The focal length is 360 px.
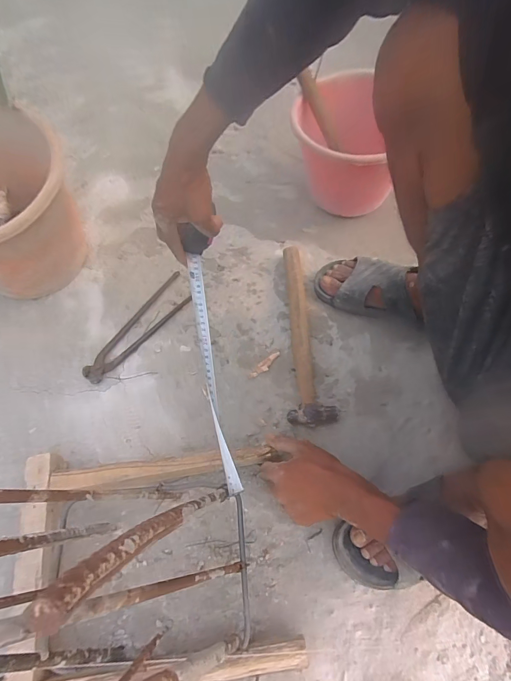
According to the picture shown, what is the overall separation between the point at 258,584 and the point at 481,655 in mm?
298

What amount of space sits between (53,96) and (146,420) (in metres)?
0.88

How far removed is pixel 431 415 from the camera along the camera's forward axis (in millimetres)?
559

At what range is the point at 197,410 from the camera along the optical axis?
0.58m

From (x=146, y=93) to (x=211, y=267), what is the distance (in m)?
0.56

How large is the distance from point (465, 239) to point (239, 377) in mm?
387

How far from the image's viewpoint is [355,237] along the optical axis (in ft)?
2.40

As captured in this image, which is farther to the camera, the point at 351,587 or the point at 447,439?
the point at 447,439

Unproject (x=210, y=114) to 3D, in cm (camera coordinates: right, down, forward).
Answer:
(-4.8, -24.1, 40.9)

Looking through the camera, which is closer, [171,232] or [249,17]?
[249,17]

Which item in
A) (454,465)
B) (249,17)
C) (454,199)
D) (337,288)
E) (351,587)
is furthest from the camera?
(337,288)

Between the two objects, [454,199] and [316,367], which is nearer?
[454,199]

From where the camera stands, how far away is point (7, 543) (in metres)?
0.28

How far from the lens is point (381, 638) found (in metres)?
0.44

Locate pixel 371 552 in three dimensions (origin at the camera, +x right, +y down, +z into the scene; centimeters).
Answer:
(15.4, 28.0, 45.6)

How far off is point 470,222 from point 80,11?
124.6 centimetres

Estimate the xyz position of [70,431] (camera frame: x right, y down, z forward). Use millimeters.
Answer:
(-283, 142, 556)

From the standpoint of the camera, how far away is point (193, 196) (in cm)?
45.8

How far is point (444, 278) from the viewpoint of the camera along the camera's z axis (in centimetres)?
36.4

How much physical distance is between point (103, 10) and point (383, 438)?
4.217 feet

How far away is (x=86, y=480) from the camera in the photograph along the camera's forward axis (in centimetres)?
46.7

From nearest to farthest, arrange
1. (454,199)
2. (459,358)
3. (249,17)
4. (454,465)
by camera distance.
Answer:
1. (454,199)
2. (249,17)
3. (459,358)
4. (454,465)

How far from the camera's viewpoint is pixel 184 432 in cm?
54.9
